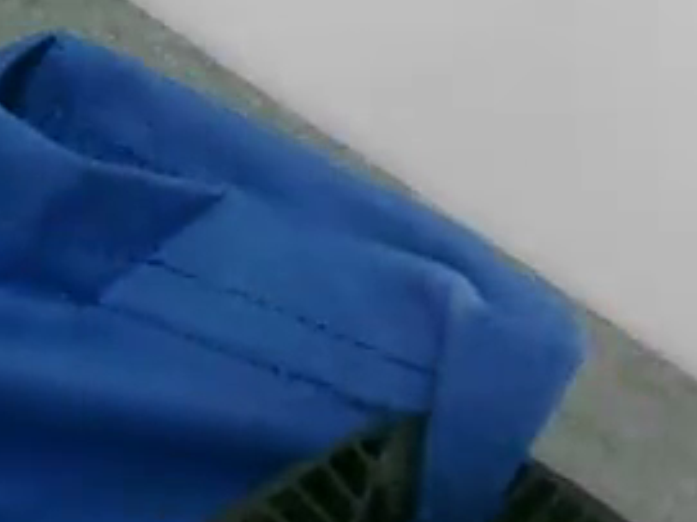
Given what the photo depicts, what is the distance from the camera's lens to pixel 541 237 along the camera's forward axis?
0.597 m

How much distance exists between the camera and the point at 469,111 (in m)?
0.553

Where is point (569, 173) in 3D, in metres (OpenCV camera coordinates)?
(0.108, -0.043, 0.563)

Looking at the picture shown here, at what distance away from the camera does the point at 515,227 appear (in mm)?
596

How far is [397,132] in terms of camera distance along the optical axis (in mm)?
572

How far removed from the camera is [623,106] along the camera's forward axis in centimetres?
52.8

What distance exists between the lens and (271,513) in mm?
110

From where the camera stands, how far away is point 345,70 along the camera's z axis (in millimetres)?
554

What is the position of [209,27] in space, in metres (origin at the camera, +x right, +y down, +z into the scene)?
(-0.062, -0.105, 0.535)

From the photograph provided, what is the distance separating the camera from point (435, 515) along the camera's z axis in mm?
126

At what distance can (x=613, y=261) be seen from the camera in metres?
0.596
